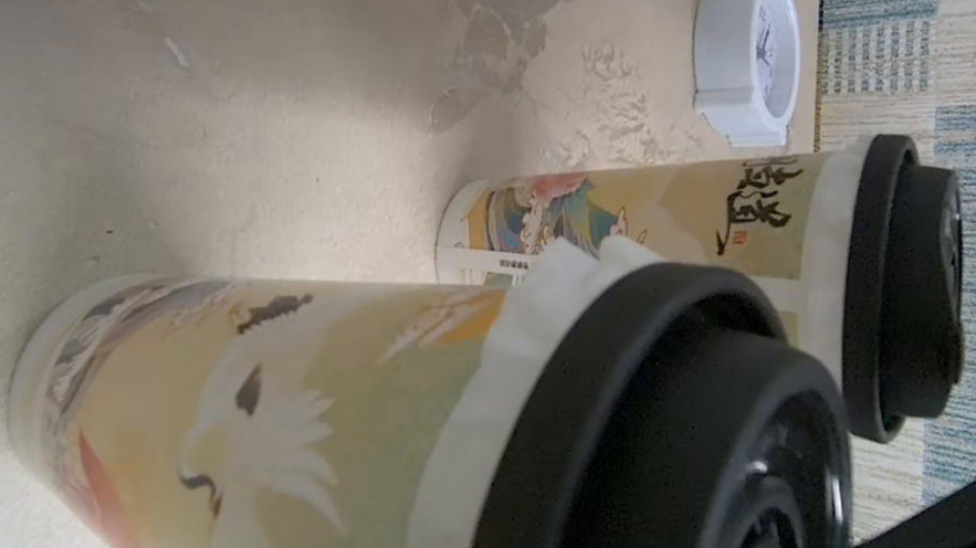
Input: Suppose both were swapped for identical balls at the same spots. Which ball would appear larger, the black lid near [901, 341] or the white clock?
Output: the black lid
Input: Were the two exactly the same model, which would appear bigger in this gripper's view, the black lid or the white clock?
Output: the black lid
